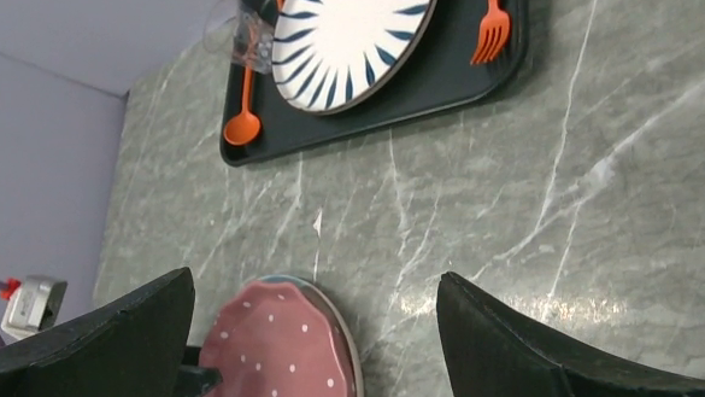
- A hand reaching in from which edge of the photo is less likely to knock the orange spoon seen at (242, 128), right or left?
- right
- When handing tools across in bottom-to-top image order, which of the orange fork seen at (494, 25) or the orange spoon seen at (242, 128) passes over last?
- the orange fork
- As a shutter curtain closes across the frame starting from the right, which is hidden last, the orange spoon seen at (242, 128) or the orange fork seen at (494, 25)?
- the orange spoon
